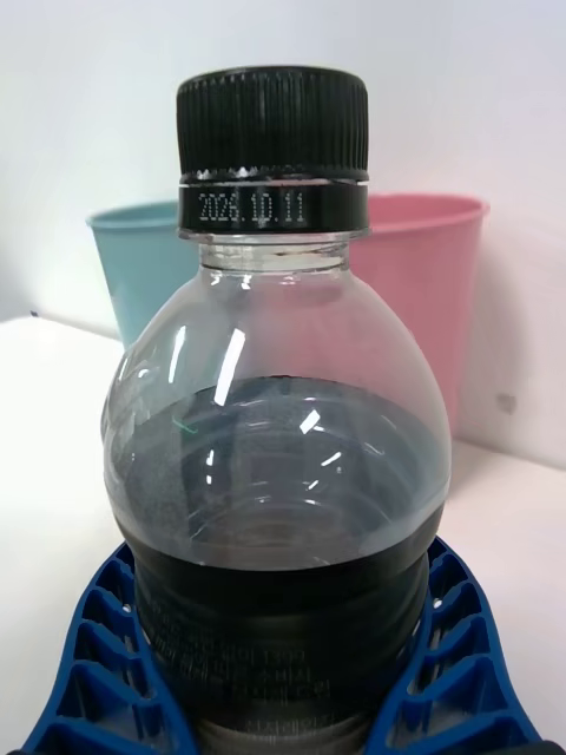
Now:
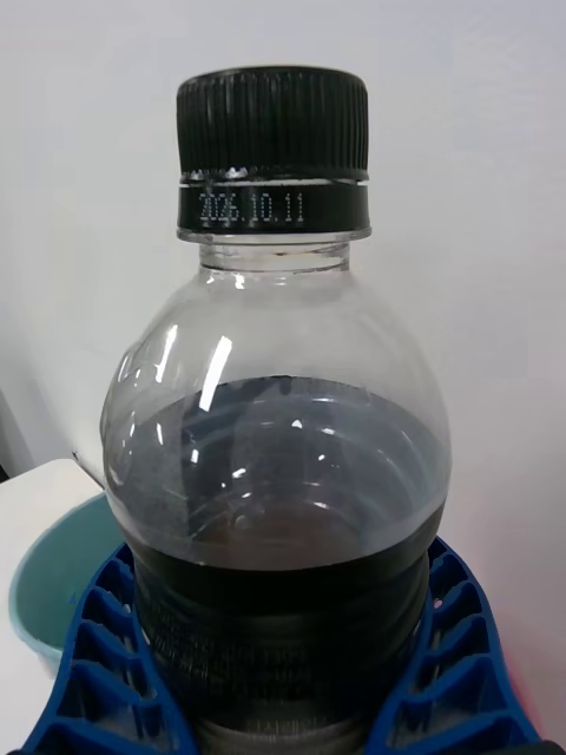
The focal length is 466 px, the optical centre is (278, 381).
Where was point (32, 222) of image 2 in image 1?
[19, 26]
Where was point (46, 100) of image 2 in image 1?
out of view
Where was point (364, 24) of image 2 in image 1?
out of view
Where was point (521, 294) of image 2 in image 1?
out of view
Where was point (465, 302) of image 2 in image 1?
out of view
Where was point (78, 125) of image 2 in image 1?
out of view
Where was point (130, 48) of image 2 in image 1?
out of view
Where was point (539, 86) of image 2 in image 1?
out of view
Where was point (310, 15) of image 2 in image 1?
out of view
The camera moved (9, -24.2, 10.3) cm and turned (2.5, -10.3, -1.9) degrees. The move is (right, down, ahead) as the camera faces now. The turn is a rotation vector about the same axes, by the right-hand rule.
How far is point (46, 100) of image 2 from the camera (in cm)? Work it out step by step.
Same point in image 1: out of view, so can't triangulate
Depth by eye ≈ 40.0 cm
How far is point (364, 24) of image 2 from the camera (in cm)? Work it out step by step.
Same point in image 1: out of view, so can't triangulate
Depth by eye ≈ 17.4 cm
